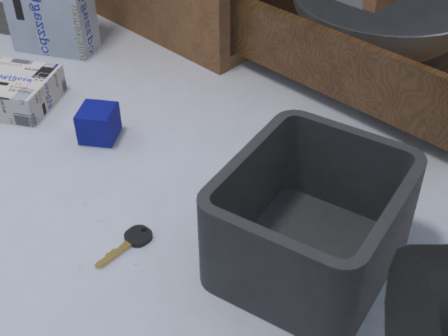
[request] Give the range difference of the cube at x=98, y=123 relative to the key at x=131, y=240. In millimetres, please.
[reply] 75 mm.
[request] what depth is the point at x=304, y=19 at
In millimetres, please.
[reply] 552 mm.
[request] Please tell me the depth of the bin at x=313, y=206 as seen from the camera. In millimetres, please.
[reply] 467 mm.
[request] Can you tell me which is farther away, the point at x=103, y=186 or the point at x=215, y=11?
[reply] The point at x=215, y=11.
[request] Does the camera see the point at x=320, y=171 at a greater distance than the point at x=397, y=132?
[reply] No.
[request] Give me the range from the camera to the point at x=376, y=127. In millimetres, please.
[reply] 553 mm.
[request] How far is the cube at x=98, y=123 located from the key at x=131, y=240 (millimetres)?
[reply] 123 mm.
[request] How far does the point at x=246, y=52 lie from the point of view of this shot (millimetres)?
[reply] 619 mm.
